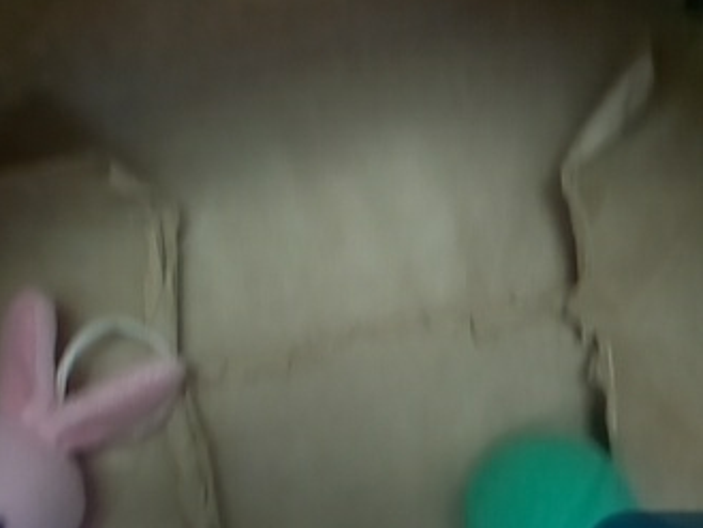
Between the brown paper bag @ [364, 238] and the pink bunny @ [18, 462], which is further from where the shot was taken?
The brown paper bag
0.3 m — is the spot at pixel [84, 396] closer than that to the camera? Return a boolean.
True
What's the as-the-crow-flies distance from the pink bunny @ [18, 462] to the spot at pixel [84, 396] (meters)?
0.019 m
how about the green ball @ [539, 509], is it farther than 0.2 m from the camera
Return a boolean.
False
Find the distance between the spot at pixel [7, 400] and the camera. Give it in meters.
0.145 m
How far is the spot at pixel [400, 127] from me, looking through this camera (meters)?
0.180 m
